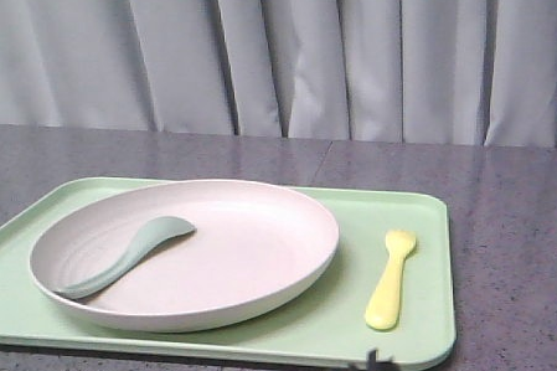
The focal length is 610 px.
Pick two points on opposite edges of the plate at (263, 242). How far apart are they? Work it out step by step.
Actual size ≈ 21.3 cm
Edges: (31, 273), (337, 239)
Size in the image = √((337 − 31)² + (273 − 239)²) = 308 px
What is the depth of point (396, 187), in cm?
63.9
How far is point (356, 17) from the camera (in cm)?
71.7
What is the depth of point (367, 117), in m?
0.768
